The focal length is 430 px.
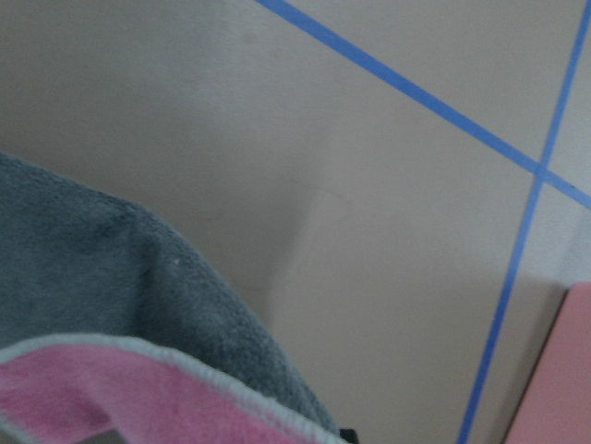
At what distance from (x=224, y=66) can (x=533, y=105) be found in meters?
0.25

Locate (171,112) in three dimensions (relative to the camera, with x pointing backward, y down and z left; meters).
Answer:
(-0.233, -0.059, 0.068)

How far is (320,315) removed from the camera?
268 mm

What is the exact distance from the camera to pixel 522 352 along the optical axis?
338 millimetres

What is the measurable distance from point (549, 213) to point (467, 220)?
87 millimetres

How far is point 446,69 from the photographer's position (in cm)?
30.6

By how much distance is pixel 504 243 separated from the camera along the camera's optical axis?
0.33 meters

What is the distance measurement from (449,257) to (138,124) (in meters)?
0.22

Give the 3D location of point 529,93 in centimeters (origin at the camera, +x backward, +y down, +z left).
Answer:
(-33.8, -10.0, -18.5)

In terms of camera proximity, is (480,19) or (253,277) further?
(480,19)

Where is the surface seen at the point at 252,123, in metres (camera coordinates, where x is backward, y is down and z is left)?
(-0.251, -0.057, 0.026)

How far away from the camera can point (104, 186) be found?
22.1 centimetres

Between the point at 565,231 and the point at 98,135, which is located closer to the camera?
the point at 98,135

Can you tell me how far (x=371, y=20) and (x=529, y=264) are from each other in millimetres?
222

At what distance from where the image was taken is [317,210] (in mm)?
267

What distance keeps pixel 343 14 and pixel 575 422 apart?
32.1 centimetres

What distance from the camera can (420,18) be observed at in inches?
11.67

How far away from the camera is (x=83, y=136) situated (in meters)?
0.22

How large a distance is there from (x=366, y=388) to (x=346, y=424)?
1.01 inches

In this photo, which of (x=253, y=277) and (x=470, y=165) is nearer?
(x=253, y=277)

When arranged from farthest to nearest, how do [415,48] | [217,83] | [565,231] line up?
[565,231], [415,48], [217,83]

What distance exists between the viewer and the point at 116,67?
22.2 cm

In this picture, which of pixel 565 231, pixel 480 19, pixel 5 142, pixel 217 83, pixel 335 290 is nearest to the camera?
pixel 5 142
